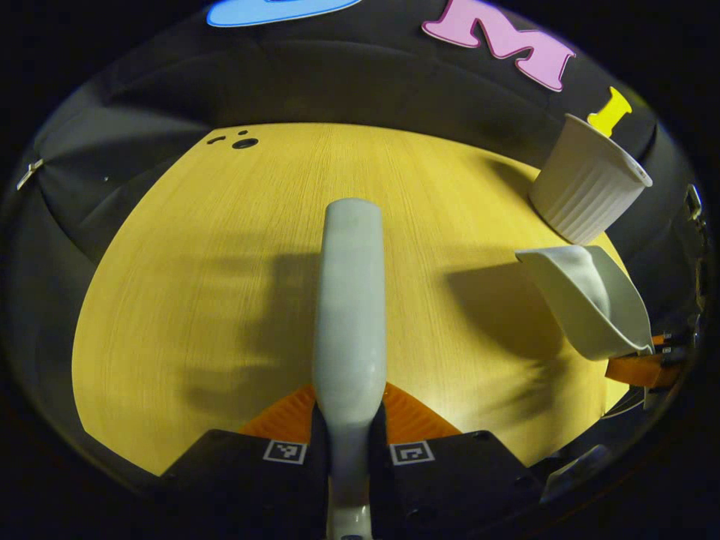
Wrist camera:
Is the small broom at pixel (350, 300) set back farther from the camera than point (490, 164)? No
